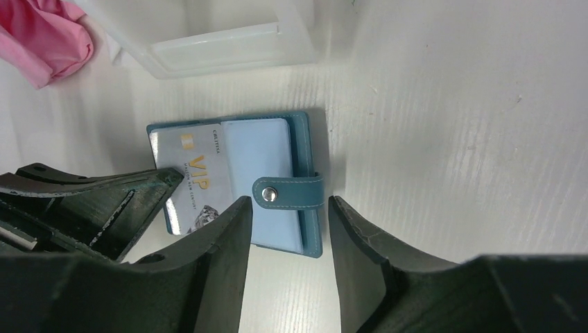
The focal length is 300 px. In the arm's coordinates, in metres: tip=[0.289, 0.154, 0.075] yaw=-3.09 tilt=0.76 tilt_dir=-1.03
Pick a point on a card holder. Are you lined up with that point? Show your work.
Card holder: pixel (299, 189)
Where the gripper would land if it went straight down: (317, 180)
Offset right in the image ≈ -0.009 m
Offset up in the image ≈ -0.006 m
Image right, in the arm's axes = (cos(yaw), sin(yaw)) = (cos(-3.09), sin(-3.09)) = (-0.999, -0.052)
Image up, in the arm's axes = (-sin(yaw), cos(yaw)) = (0.052, -0.999)
Move = offset right · image right + offset up · image up = -0.009 · (-0.999, -0.052) + (-0.006) · (0.052, -0.999) = (0.009, 0.006) m
Target = tip + move = (0.289, 0.154) + (0.009, 0.006) = (0.298, 0.160) m
Length of the move = √(0.009² + 0.006²) = 0.011 m
Lined up (within 0.02 m)? 0.011 < 0.02, so yes
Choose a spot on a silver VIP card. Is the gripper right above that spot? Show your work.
Silver VIP card: pixel (188, 147)
Where the gripper would land if it went straight down: (317, 180)
Offset right in the image ≈ -0.111 m
Offset up in the image ≈ 0.011 m
Image right, in the arm's axes = (cos(yaw), sin(yaw)) = (cos(-3.09), sin(-3.09)) = (-0.999, -0.052)
Image up, in the arm's axes = (-sin(yaw), cos(yaw)) = (0.052, -0.999)
Move = offset right · image right + offset up · image up = -0.111 · (-0.999, -0.052) + 0.011 · (0.052, -0.999) = (0.111, -0.005) m
Target = tip + move = (0.289, 0.154) + (0.111, -0.005) = (0.400, 0.149) m
Length of the move = √(0.111² + (-0.005)²) = 0.111 m
Lined up (within 0.02 m)? 0.111 ≥ 0.02, so no
